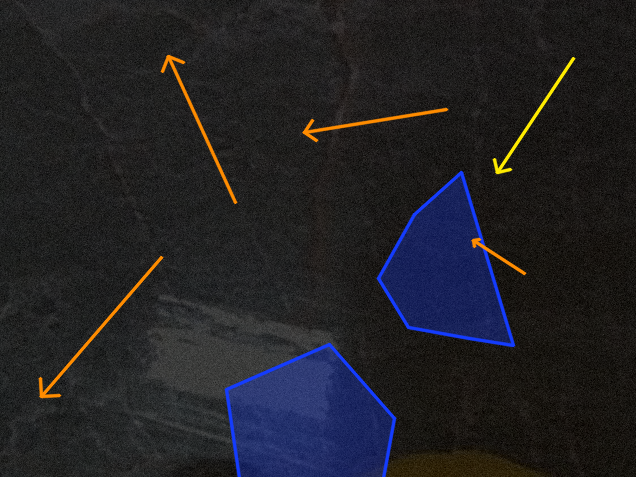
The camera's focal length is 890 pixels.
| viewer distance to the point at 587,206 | 79 mm |
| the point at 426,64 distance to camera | 78 mm |
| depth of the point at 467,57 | 77 mm |
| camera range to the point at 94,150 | 92 mm |
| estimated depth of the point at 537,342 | 86 mm |
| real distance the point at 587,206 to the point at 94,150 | 49 mm |
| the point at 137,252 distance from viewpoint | 95 mm |
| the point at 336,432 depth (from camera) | 96 mm |
